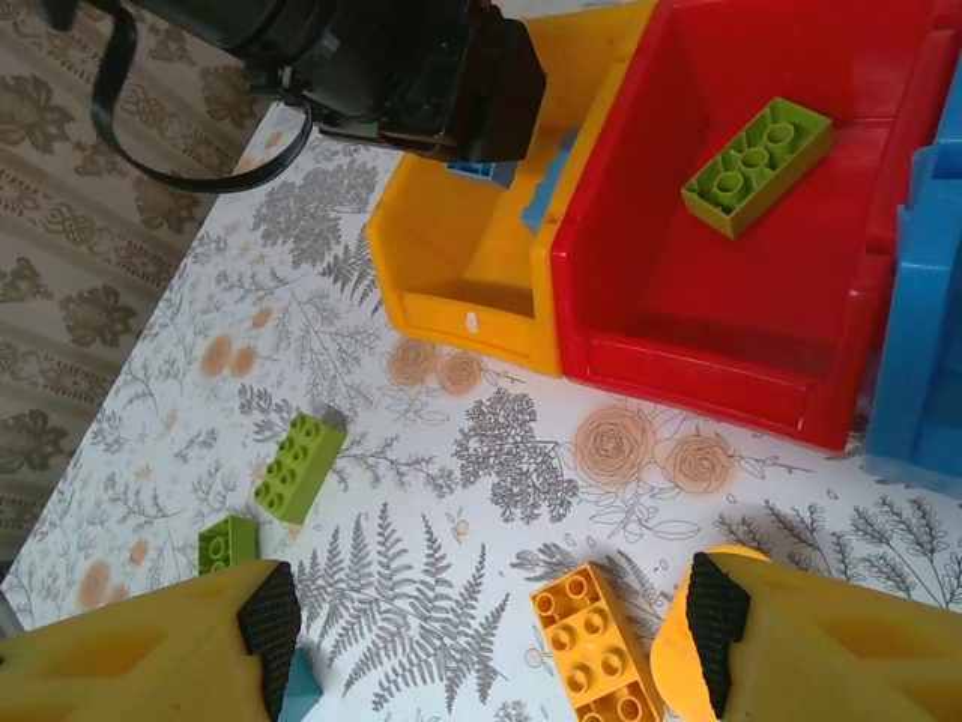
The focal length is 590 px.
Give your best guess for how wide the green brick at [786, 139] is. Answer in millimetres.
36 millimetres
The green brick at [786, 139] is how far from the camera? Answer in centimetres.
27.8 centimetres
